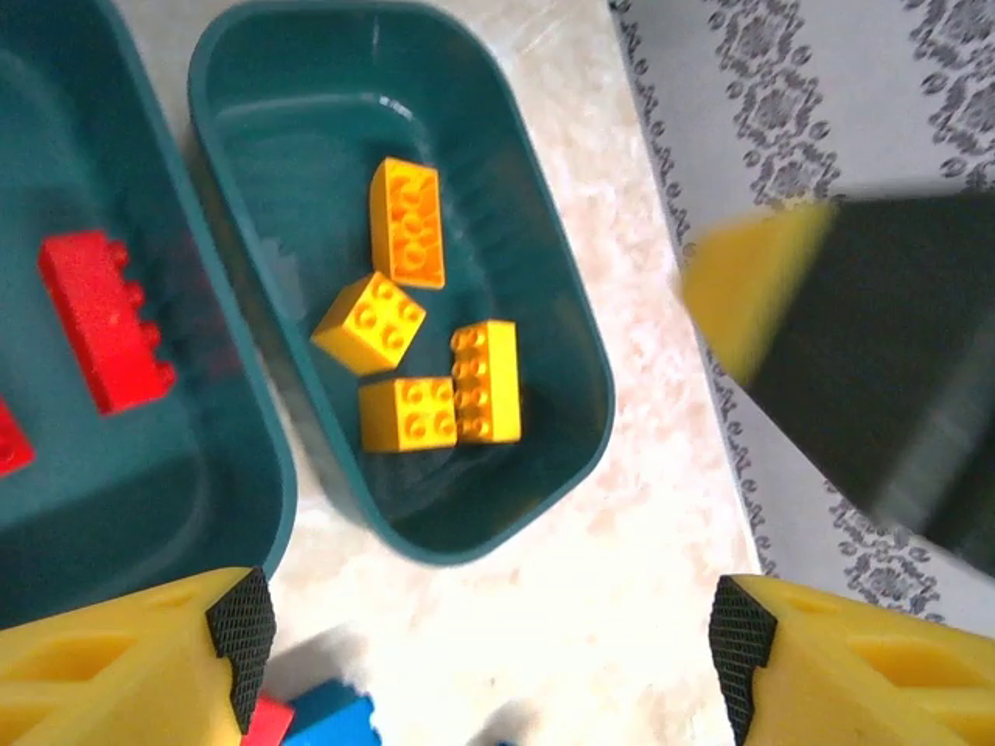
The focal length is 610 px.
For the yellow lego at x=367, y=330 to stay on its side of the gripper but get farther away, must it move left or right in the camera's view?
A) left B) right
A) left
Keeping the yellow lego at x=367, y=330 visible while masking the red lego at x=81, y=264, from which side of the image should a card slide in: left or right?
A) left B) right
A) left
